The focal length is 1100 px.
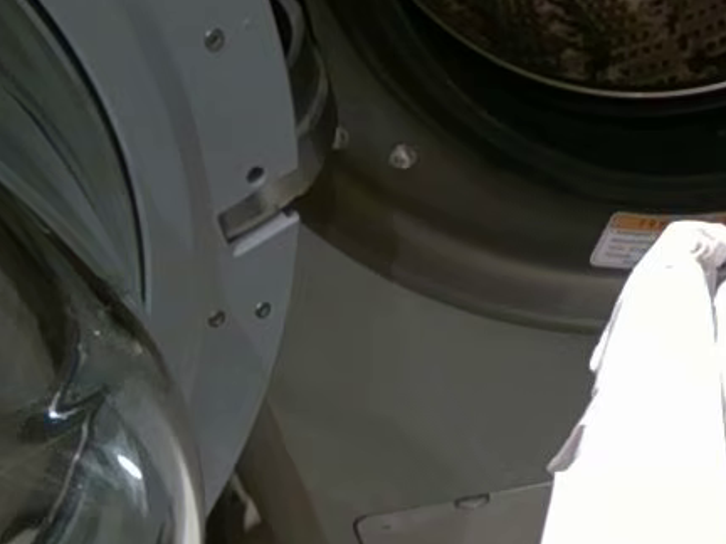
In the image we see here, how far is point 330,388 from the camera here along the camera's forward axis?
664mm

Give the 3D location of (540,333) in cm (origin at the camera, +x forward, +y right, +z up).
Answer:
(64.2, 10.4, -3.6)

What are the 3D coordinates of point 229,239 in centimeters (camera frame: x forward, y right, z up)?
(46.4, -5.1, 1.2)

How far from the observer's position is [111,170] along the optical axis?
0.407 meters

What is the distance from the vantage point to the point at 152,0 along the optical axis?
0.378 m

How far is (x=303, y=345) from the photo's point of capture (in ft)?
2.060

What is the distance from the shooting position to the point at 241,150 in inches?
17.18

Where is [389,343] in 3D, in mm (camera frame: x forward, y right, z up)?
(635, 16, -41)

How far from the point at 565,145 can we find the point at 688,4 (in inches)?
13.95

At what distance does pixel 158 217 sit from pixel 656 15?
23.14 inches

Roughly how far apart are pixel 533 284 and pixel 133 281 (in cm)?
25.9

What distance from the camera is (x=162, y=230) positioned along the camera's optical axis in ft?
1.418

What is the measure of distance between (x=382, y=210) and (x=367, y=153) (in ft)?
0.109

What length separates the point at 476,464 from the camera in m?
0.740

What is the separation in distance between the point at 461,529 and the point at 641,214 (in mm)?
305

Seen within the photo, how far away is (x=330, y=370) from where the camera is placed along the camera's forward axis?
2.130ft

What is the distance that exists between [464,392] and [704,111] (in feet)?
0.757

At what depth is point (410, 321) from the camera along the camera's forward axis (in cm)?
62.0
